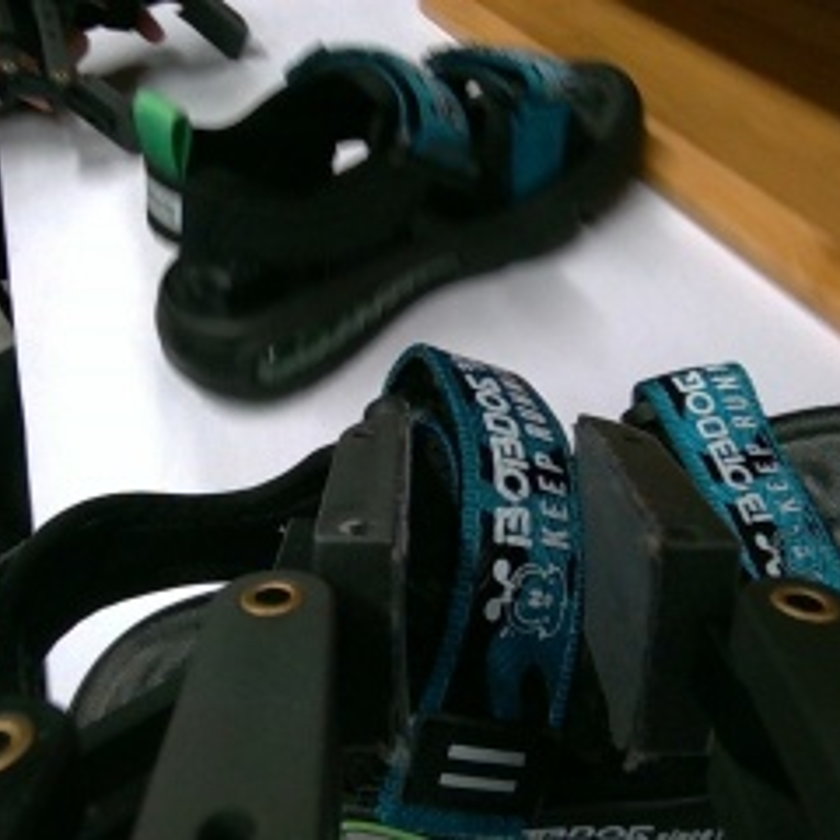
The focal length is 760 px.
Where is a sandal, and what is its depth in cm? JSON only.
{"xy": [495, 131], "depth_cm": 25.0}
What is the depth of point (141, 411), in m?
0.272
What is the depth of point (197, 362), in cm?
24.8
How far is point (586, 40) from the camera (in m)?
0.365
